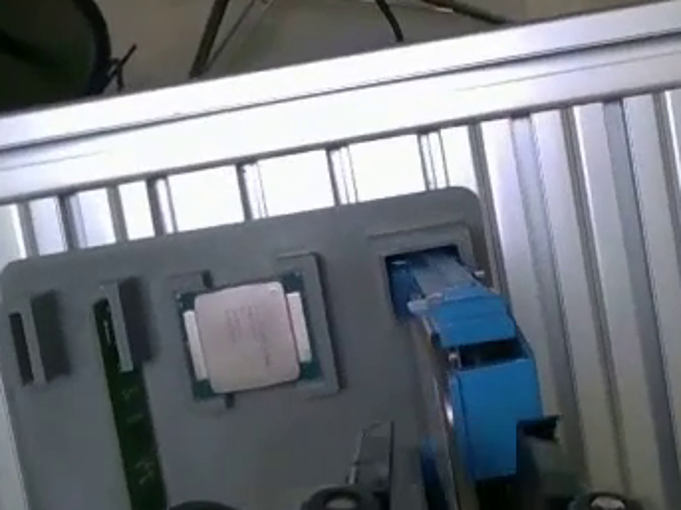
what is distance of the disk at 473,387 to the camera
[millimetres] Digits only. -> 181
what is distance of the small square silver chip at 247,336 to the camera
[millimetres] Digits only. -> 323
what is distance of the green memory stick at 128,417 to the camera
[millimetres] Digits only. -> 325
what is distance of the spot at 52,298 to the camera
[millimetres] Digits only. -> 331
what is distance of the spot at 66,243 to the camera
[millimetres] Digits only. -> 344
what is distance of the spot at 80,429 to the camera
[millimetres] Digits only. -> 342
